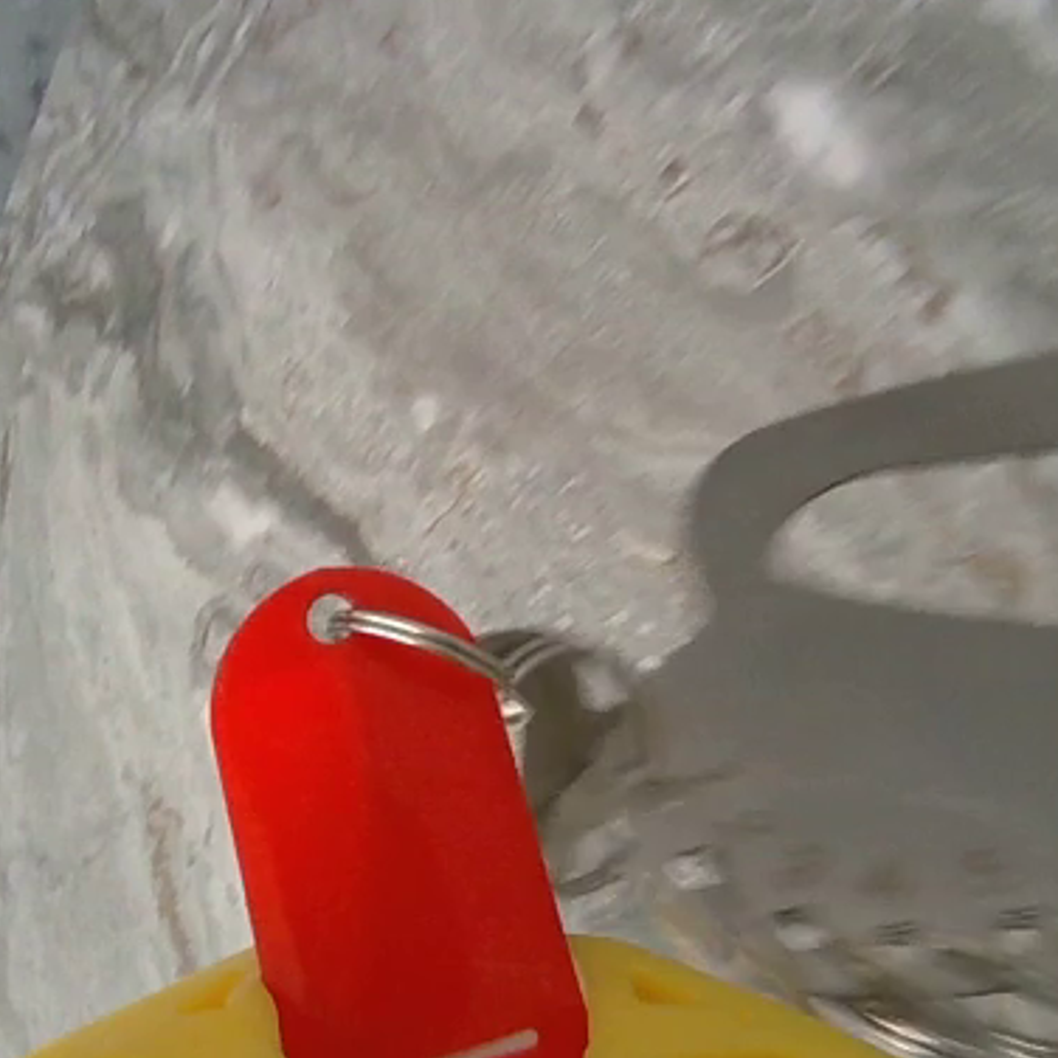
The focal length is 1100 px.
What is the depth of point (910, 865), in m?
0.18
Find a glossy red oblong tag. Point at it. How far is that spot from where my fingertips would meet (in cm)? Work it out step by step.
Where the fingertips would meet: at (441, 1005), depth ≈ 9.3 cm
Glossy red oblong tag: at (415, 960), depth ≈ 7.8 cm
Ahead = object depth - fingertip depth = 7.8 - 9.3 = -1.5 cm
Right of the fingertips ≈ -0.2 cm
Down from the fingertips ≈ -0.9 cm
Straight-line distance = √(ahead² + right² + down²) = √((-1.5)² + (-0.2)² + (-0.9)²) = 1.8 cm
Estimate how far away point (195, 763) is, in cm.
33.2
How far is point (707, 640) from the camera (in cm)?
21.5
